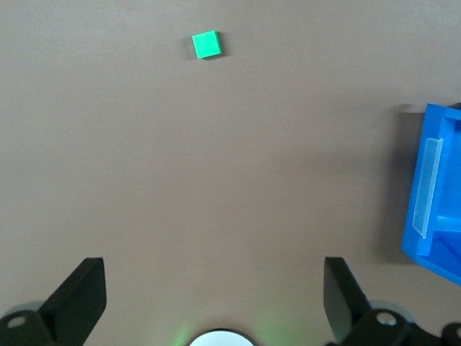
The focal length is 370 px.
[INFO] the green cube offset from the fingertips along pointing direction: 40.0 cm
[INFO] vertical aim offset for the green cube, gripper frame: up by 17.2 cm
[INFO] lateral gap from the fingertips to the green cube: left by 3.6 cm
